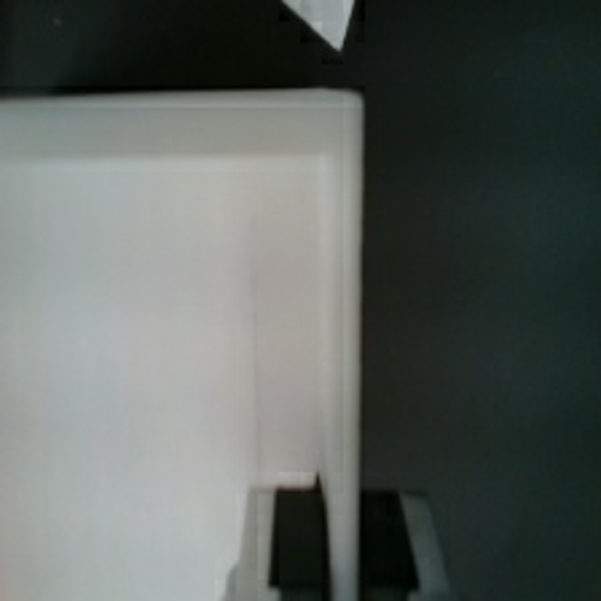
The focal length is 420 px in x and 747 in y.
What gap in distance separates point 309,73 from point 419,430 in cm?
10.1

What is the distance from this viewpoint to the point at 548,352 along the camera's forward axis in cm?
18.8

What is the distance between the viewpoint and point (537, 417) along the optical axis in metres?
0.193

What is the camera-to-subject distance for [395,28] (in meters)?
0.169

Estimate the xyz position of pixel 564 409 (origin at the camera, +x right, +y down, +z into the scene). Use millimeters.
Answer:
(117, 29, 192)

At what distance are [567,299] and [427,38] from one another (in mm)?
89

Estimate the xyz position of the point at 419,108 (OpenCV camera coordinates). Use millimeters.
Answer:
(47, -43, 173)

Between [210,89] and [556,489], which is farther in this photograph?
[556,489]

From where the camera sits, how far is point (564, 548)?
0.665ft

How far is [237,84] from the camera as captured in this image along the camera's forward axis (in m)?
0.171

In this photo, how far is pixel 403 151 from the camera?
0.576 feet

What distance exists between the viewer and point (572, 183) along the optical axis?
17.8cm

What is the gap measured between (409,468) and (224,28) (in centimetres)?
13.5

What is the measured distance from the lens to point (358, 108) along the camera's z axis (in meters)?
0.173

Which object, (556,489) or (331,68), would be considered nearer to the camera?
(331,68)

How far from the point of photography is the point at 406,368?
0.189 m

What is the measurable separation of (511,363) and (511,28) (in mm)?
80

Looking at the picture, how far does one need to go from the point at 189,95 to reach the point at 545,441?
179 mm

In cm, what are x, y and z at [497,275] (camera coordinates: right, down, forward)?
(8.3, -0.5, 18.3)
